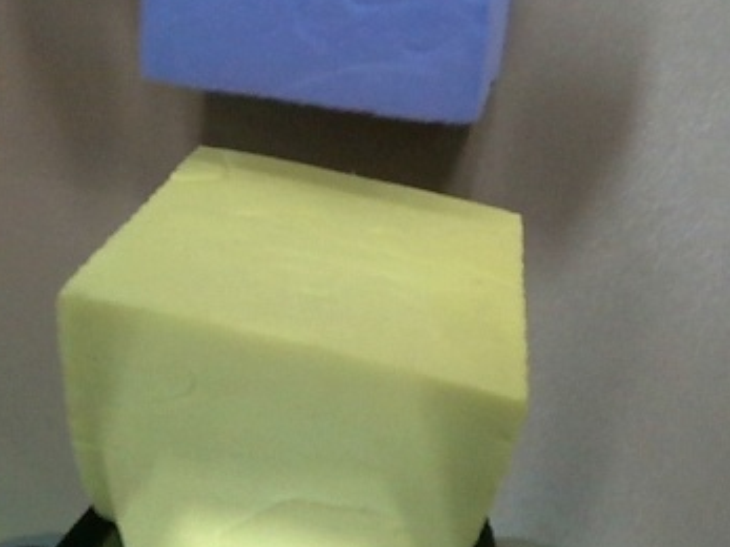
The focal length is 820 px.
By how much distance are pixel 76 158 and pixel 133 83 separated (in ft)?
0.090

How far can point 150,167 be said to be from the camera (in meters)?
0.207

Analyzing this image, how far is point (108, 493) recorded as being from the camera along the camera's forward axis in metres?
0.123

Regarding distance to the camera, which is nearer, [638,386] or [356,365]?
[356,365]

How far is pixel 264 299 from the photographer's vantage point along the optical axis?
0.109 m

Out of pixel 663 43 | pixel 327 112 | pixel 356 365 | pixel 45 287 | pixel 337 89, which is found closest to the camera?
pixel 356 365

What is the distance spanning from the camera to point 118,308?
0.340 feet

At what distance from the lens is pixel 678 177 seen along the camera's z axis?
181 millimetres

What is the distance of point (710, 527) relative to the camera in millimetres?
213

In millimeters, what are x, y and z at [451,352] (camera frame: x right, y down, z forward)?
(11, 10, 105)

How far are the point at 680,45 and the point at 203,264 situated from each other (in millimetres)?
115

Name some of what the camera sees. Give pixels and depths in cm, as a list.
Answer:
- yellow block (303, 407): 10.6 cm

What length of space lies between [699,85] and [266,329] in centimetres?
11.8

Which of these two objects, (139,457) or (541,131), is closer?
(139,457)

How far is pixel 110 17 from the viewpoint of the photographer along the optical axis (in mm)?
194

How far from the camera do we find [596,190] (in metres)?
0.185

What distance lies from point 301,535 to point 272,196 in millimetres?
55

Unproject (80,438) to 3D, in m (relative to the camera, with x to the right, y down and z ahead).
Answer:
(-0.041, 0.023, 0.117)
